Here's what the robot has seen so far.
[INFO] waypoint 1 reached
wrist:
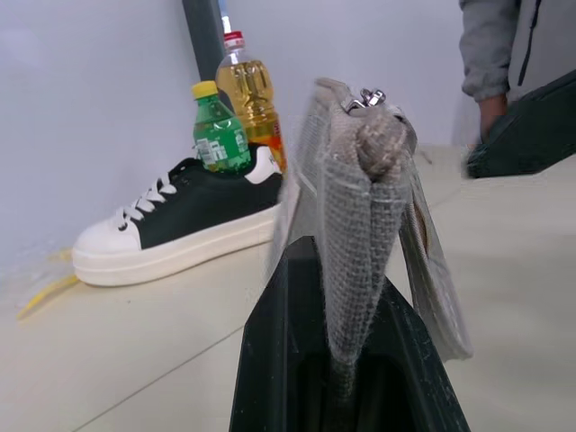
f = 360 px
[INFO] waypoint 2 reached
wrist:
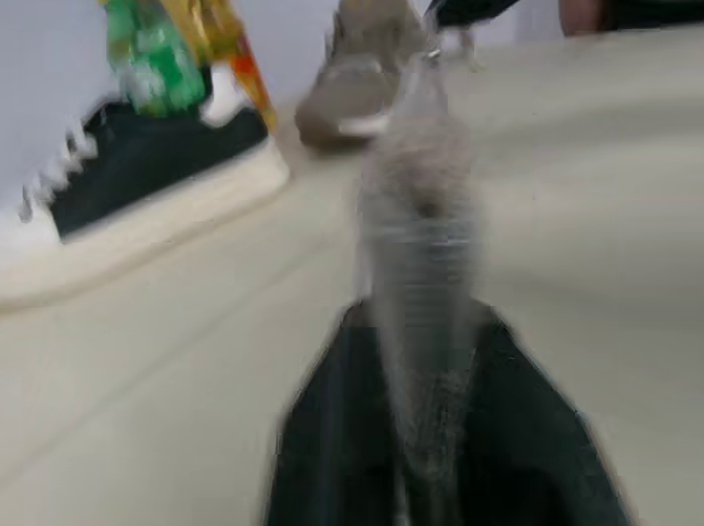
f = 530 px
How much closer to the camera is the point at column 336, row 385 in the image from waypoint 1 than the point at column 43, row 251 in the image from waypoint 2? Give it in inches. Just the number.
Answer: 12.9
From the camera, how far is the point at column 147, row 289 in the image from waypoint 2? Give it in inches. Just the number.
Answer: 14.3
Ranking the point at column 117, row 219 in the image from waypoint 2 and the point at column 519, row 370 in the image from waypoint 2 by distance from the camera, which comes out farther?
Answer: point at column 117, row 219 in the image from waypoint 2
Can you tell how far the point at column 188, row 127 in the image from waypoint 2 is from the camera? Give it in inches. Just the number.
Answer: 15.9
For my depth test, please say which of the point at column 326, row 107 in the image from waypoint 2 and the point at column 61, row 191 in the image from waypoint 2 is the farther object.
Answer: point at column 326, row 107 in the image from waypoint 2
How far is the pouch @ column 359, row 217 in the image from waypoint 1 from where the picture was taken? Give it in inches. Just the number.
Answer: 2.3
